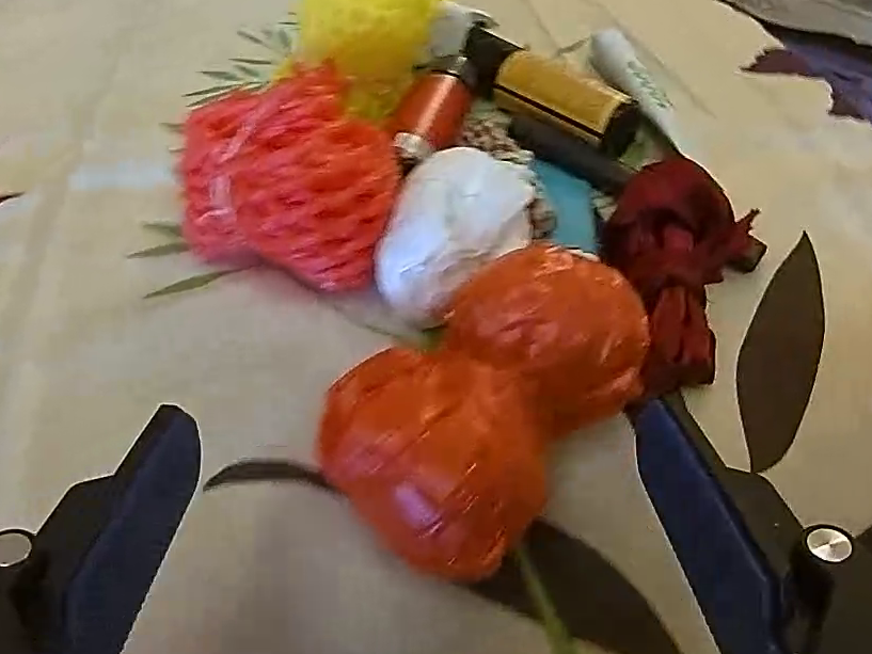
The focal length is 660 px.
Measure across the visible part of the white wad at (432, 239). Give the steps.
Actual size ≈ 5.1 cm
Edges: (376, 289), (520, 162)
Size in pixels = sqrt((520 - 376)^2 + (289 - 162)^2) = 192 px
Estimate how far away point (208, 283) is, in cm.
18.9
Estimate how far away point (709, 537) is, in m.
0.082
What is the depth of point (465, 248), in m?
0.157
